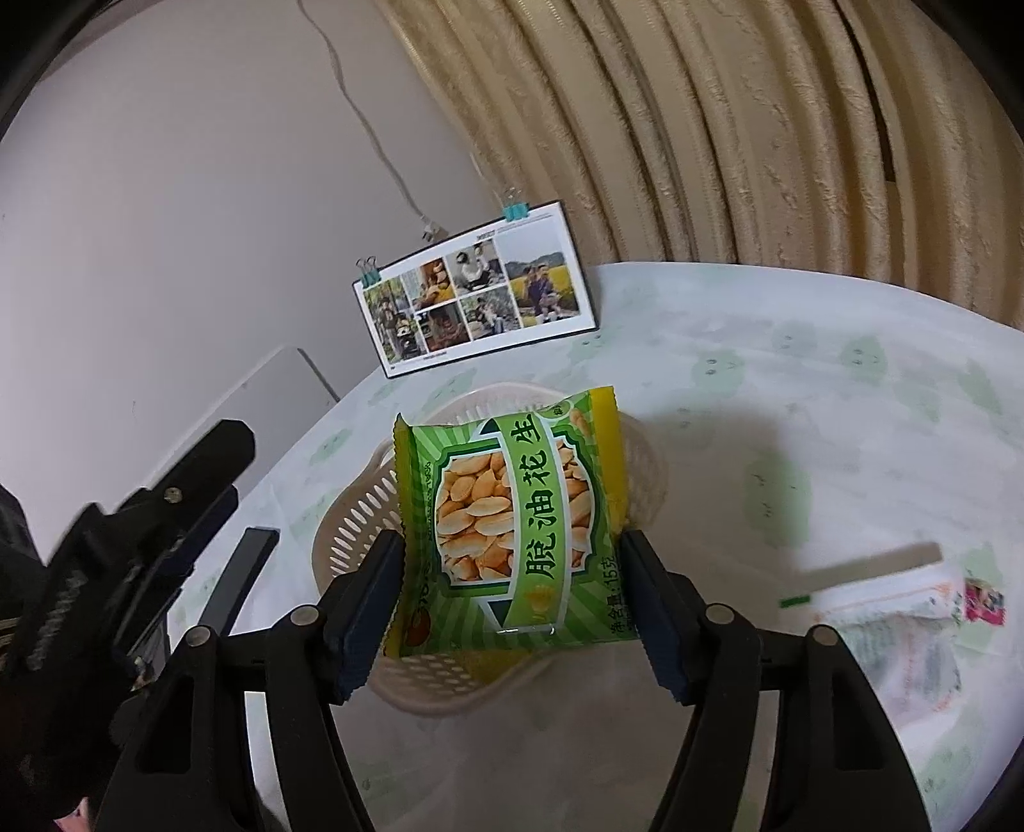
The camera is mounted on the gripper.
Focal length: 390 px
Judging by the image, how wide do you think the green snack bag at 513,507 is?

My estimate is 6.8 centimetres.

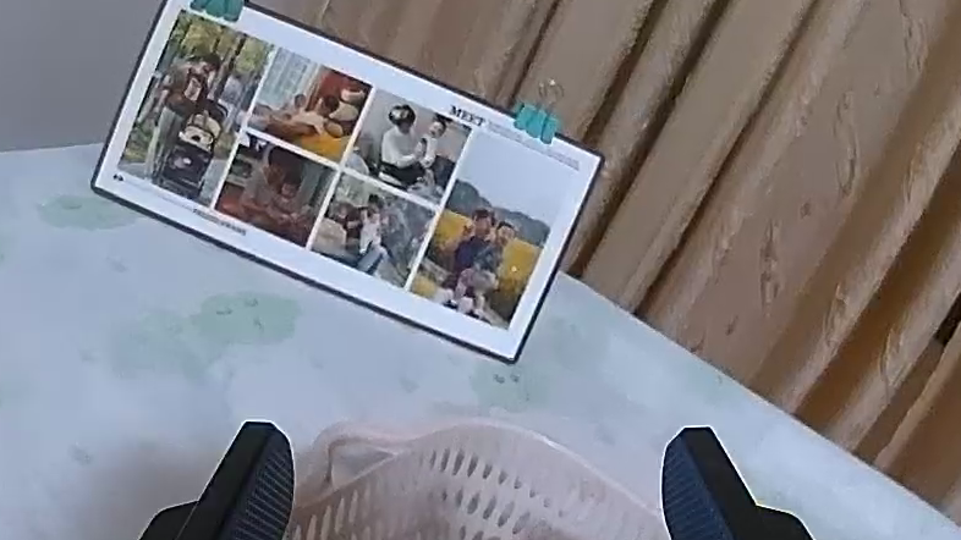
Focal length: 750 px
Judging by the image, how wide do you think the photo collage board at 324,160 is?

My estimate is 13.8 centimetres.

